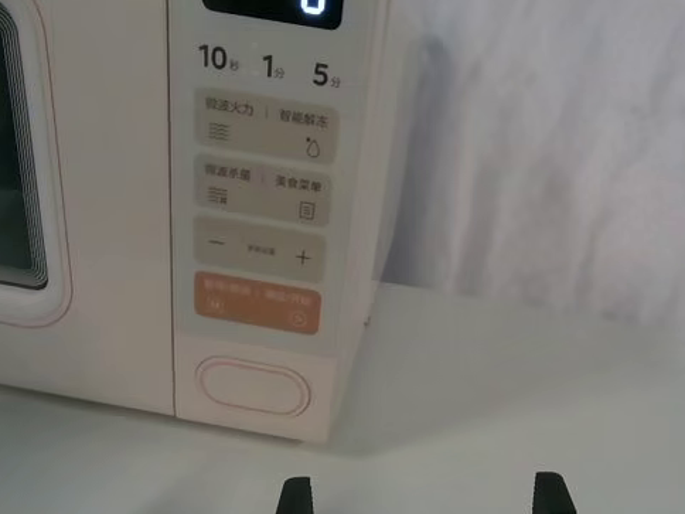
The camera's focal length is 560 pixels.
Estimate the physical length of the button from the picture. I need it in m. ~0.056 m
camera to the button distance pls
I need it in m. ~0.274 m
